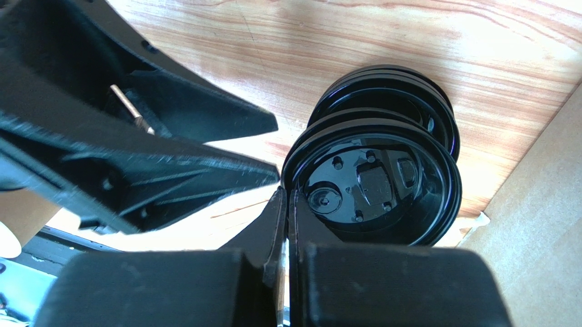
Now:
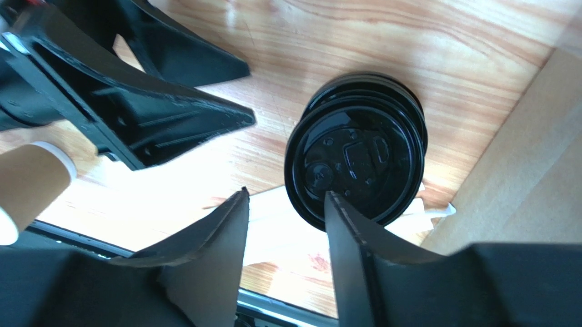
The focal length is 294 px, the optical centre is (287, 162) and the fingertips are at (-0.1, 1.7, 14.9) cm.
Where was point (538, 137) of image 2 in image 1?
out of view
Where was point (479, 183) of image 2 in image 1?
[519, 191]
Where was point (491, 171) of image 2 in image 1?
[535, 178]
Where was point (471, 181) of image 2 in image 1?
[509, 188]
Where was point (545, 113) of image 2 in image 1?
out of view
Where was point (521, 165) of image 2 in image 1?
[576, 174]
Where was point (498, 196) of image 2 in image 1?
[546, 209]
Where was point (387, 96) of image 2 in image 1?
[409, 100]
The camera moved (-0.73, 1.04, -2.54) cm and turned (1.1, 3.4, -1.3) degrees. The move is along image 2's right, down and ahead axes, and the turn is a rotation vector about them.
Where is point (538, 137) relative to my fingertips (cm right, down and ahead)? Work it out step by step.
Same point in image 1: out of view, so can't triangulate
Estimated depth ≈ 18.2 cm
Right of the camera ≈ 15.7 cm
Down from the camera ≈ -1.5 cm
From the fingertips = (right, down, depth) − fingertips = (15.7, -1.5, 18.2) − (-0.1, 1.7, 14.9) = (15.8, -3.2, 3.3) cm
Between the fingers? no
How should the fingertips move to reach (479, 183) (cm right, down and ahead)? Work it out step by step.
Same point in image 1: (519, 191)
Lens distortion: small
Corrected for the turn = (519, 191) rotated by (-1.1, -3.4, 1.3) degrees = (492, 200)
Disparity in y = 200 − 183 = 17 px
Pixels from centre = 200 − 162 = 38 px
Depth = (focal length × move down − pixels from centre × move ahead) ÷ disparity = (294 × 1.04 − 38 × (-2.54)) ÷ 17 = (305.76 − (-96.52)) ÷ 17 = 402.28 ÷ 17 = 23.7 cm
Right of the camera ≈ 15.7 cm
Down from the camera ≈ 1.7 cm
From the fingertips = (right, down, depth) − fingertips = (15.7, 1.7, 23.7) − (-0.1, 1.7, 14.9) = (15.8, 0.0, 8.8) cm
Between the fingers? no
